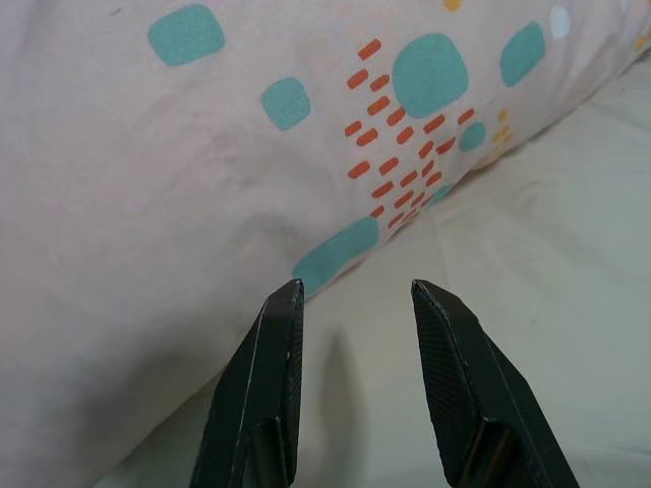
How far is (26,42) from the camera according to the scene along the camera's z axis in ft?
0.397

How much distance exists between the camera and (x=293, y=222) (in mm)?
159

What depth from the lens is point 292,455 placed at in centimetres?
7.6

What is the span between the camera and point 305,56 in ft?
0.483

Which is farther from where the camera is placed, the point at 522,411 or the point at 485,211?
the point at 485,211

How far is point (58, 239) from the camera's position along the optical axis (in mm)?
124

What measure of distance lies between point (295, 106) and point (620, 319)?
0.640ft

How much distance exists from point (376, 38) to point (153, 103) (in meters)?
0.086

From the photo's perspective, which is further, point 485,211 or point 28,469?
point 485,211

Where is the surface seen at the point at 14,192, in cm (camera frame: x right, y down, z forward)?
(-9.2, -1.4, 12.1)

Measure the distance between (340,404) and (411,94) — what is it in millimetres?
138

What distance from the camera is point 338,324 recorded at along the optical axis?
0.668 feet

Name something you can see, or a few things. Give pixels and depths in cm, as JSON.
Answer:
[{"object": "sheet", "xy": [549, 265], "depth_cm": 22.3}]

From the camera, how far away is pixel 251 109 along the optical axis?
140mm

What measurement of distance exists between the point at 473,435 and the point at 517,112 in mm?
177

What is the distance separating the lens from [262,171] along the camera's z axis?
0.146m

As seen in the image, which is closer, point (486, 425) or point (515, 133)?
point (486, 425)

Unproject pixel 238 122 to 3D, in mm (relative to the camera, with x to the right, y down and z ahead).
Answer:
(-29, -39, 139)
